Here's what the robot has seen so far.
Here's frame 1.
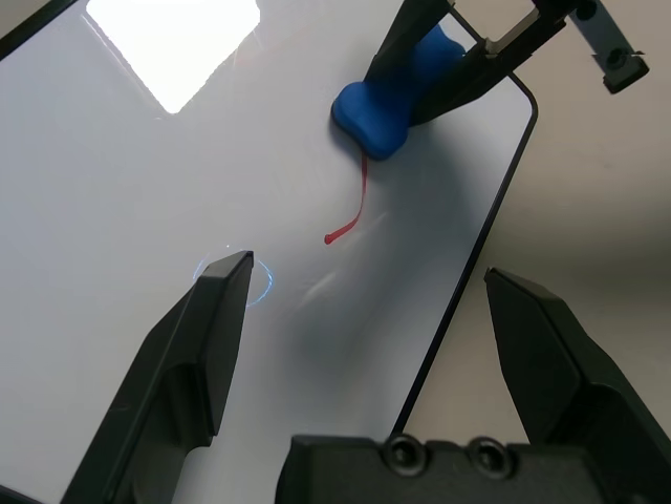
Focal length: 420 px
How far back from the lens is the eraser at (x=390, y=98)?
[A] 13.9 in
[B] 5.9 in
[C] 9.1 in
C
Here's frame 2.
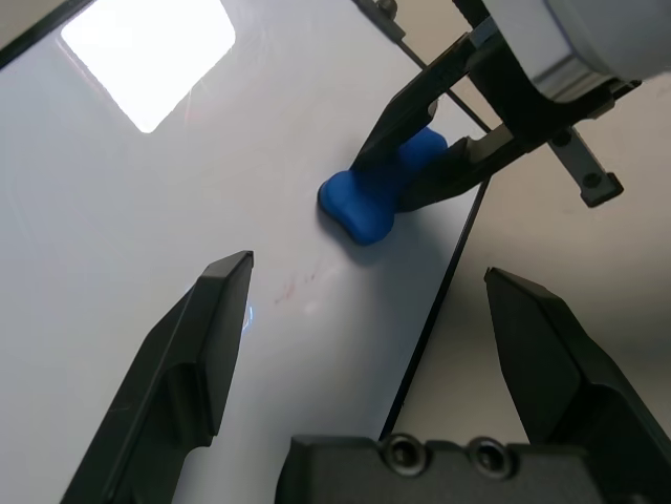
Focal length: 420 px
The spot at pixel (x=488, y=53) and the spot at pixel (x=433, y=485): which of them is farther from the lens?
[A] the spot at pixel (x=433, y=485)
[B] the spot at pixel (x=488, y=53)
B
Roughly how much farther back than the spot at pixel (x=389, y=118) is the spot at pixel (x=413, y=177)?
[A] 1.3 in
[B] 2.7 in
A
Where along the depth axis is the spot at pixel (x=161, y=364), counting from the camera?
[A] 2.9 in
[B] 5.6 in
A
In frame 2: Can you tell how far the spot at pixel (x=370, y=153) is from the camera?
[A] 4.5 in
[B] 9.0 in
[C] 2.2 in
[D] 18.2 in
B
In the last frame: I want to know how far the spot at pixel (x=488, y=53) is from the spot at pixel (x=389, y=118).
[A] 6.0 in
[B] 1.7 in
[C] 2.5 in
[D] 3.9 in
C
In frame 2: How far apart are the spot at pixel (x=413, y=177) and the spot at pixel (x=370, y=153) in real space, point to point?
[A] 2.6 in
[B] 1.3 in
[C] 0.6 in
B
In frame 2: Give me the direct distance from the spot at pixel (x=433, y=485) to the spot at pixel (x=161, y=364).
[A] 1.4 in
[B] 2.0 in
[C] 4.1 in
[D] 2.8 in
B
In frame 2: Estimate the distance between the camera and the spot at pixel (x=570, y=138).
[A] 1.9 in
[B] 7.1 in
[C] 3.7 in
B
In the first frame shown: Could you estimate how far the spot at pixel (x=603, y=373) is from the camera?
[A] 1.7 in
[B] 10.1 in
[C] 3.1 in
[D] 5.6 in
C
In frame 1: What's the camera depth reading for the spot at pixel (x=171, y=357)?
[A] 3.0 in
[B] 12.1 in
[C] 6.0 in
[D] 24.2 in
A
